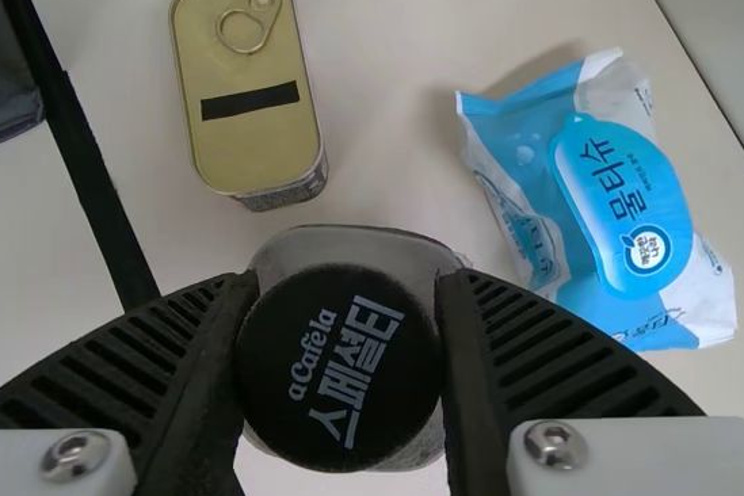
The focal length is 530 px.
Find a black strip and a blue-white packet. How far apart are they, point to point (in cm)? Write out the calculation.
Black strip: at (281, 95), depth ≈ 23.1 cm
Blue-white packet: at (584, 194), depth ≈ 20.8 cm
Gap in the image plane ≈ 13.1 cm
Depth gap = 23.1 - 20.8 = 2.3 cm
Distance = √(gap in the image plane² + depth gap²) = √(13.1² + 2.3²) = 13.3 cm
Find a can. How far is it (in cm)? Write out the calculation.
Location: (256, 149)
Edges: (184, 104), (308, 79)
Size in the image = √((308 - 184)² + (104 - 79)²) = 126 px
Physical size ≈ 5.5 cm
Depth = focal length × physical size / size in the image = 530 × 5.5 / 126 = 23.1 cm
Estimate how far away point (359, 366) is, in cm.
9.5
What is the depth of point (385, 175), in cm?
27.5
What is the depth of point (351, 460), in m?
0.095
